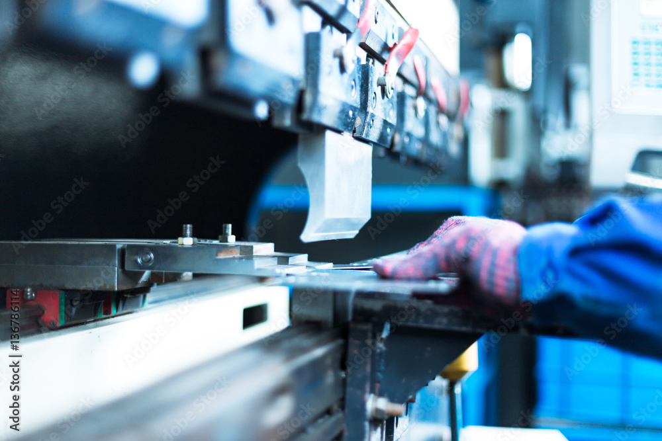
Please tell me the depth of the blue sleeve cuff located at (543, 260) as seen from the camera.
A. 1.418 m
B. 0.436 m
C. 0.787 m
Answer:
C. 0.787 m
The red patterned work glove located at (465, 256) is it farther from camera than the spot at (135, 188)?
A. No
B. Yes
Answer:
A. No
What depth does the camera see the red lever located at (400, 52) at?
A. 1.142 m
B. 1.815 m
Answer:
A. 1.142 m
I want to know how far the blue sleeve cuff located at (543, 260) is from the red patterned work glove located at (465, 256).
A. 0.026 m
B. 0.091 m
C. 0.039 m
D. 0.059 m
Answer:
B. 0.091 m
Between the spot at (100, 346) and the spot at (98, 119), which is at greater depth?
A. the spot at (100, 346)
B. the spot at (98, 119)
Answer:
B. the spot at (98, 119)
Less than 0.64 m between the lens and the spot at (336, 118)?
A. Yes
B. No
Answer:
B. No
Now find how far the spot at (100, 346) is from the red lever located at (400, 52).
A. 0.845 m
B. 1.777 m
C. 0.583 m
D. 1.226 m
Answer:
C. 0.583 m
